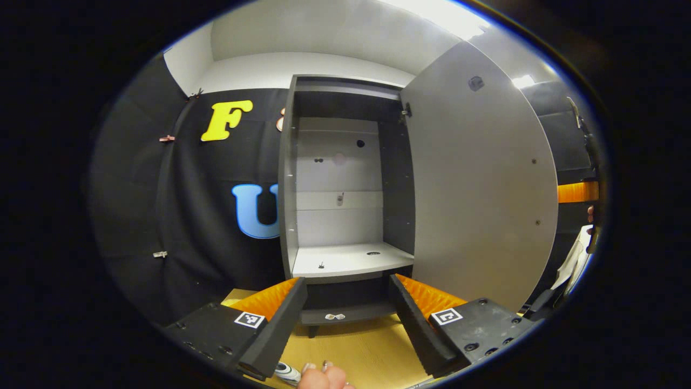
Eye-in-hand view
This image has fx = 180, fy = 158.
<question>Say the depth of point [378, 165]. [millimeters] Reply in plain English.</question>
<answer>Looking through the camera, point [378, 165] is about 705 millimeters away.</answer>
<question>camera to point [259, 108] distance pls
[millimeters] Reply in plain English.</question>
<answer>The estimated depth of point [259, 108] from the camera is 752 millimeters.</answer>
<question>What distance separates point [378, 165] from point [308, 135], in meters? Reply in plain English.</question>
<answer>Measured point to point, point [378, 165] and point [308, 135] are 0.321 meters apart.</answer>
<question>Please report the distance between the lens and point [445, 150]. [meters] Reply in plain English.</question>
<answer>In this image, the depth of point [445, 150] is roughly 0.315 meters.</answer>
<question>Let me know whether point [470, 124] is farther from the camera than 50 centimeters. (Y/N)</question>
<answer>N</answer>
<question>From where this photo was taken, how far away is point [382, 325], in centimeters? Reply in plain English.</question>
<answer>Point [382, 325] is at a depth of 43.9 centimeters.</answer>
